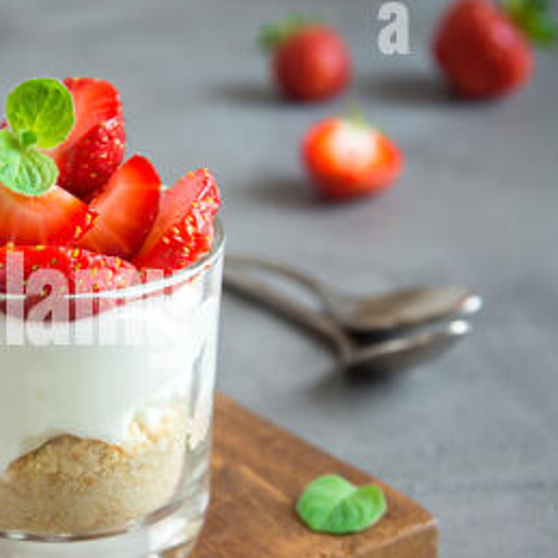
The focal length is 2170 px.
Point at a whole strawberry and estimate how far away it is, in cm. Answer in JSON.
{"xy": [307, 59], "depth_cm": 83.0}
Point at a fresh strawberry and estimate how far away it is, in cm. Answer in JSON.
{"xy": [67, 268], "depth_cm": 44.6}
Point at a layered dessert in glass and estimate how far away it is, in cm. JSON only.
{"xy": [52, 350], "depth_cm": 45.1}
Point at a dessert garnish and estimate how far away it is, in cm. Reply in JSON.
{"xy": [59, 199], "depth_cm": 46.0}
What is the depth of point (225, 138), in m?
0.809
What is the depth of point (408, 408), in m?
0.598
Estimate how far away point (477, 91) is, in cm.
83.8
